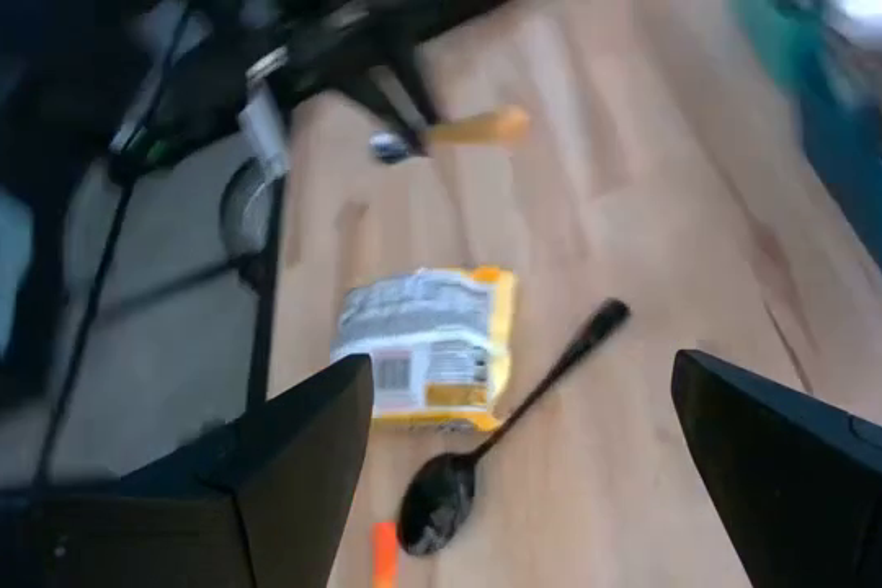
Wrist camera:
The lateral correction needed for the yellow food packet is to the left.
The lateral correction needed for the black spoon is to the left.
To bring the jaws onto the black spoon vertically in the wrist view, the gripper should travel 16.8 centimetres down.
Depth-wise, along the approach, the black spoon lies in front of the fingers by 16.0 centimetres.
